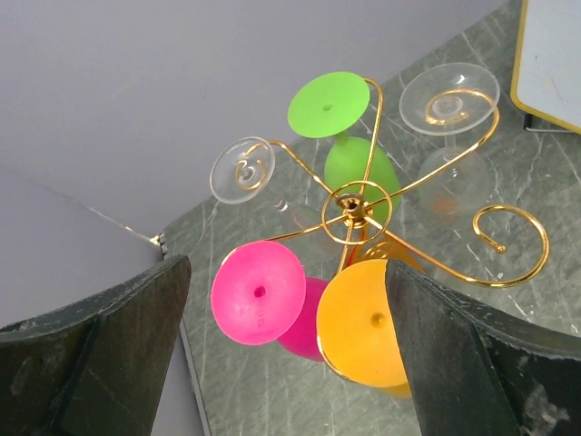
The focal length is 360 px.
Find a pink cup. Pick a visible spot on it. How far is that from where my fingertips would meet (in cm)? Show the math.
Where the fingertips would meet: at (292, 265), depth: about 14.9 cm
Pink cup: at (259, 288), depth: about 26.2 cm
Ahead = object depth - fingertip depth = 26.2 - 14.9 = 11.3 cm
Right of the fingertips: about -2.4 cm
Down from the fingertips: about 3.1 cm
Total distance = sqrt(ahead^2 + right^2 + down^2) = sqrt(11.3^2 + (-2.4)^2 + 3.1^2) = 12.0 cm
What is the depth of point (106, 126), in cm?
58.6
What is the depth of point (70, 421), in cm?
7.3
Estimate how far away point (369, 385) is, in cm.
19.6
